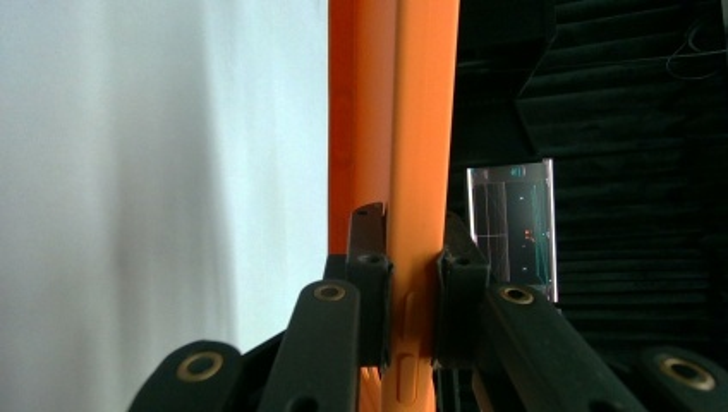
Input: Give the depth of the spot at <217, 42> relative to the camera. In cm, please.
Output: 19.9 centimeters
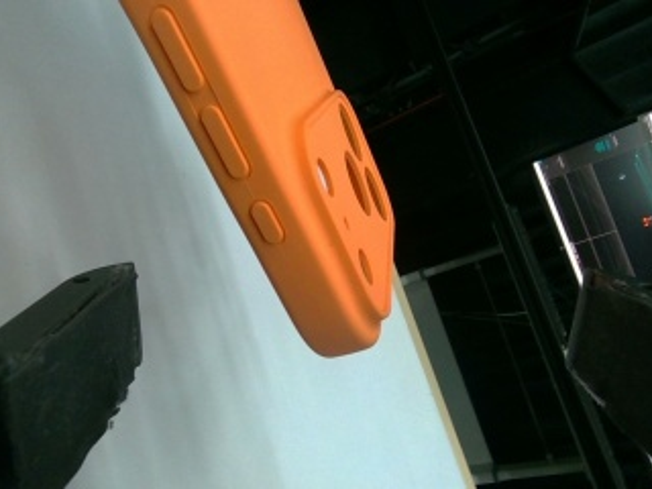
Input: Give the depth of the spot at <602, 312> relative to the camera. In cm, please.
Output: 8.4 centimeters
